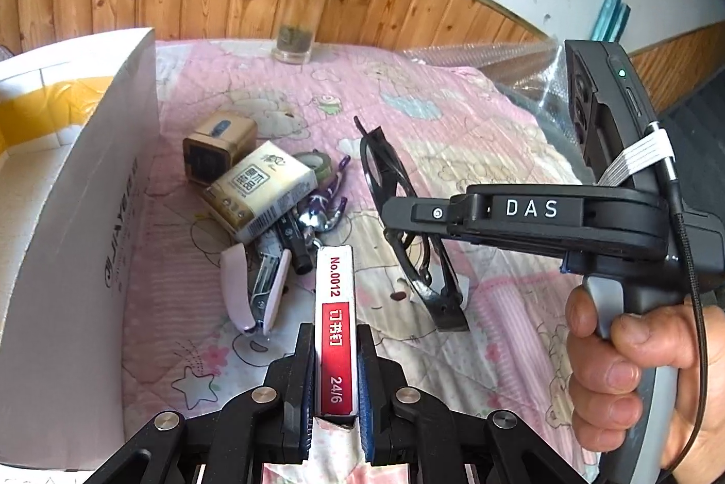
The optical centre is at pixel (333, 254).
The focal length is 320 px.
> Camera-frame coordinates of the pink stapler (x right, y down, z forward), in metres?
(-0.046, 0.026, 0.193)
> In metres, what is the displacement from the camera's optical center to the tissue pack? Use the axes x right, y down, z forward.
(-0.051, -0.039, 0.219)
